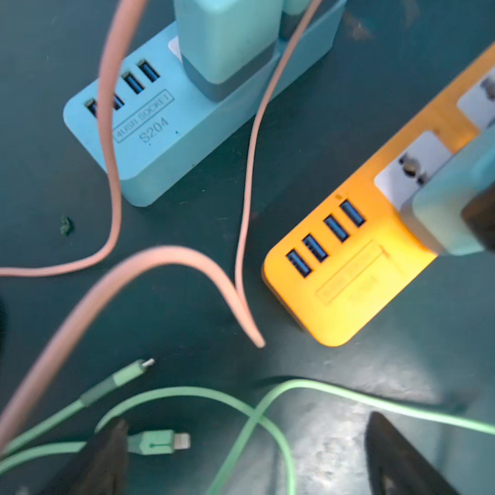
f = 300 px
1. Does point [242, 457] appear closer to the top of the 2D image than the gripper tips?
No.
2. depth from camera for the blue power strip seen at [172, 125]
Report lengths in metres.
Estimated at 0.140 meters.
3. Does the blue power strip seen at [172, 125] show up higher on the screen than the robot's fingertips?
Yes.
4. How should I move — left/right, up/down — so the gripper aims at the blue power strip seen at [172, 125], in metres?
Approximately 0.034 meters to the left and 0.073 meters up.
